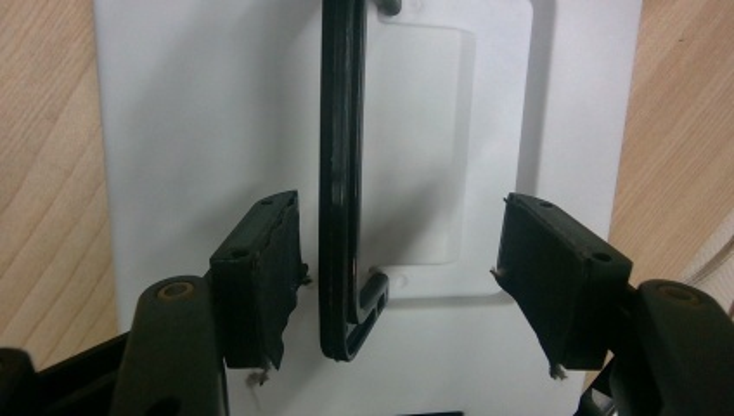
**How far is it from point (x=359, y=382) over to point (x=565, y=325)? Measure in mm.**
Straight line: 94 mm.

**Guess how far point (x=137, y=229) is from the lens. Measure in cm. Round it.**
I'd estimate 13 cm.

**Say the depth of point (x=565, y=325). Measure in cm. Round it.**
The camera is 8 cm from point (x=565, y=325).

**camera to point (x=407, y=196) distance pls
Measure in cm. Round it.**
About 14 cm.

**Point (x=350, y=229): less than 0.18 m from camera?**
Yes

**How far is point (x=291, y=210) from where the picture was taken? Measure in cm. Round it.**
I'd say 9 cm.

